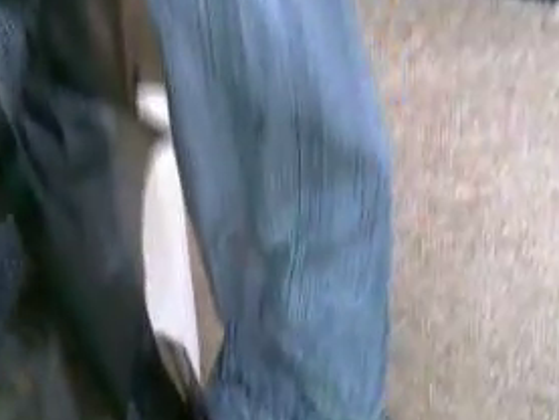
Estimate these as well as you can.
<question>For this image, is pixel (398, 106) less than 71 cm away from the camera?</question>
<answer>Yes.</answer>
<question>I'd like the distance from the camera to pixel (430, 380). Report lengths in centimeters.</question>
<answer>Roughly 37.4 cm.</answer>
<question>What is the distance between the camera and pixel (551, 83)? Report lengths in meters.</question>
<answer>Roughly 0.485 m.</answer>
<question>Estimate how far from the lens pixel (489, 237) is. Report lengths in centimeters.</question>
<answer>Roughly 42.2 cm.</answer>
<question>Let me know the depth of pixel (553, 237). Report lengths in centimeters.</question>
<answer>Roughly 41.9 cm.</answer>
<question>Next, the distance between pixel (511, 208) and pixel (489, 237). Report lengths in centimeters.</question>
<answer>Roughly 2.4 cm.</answer>
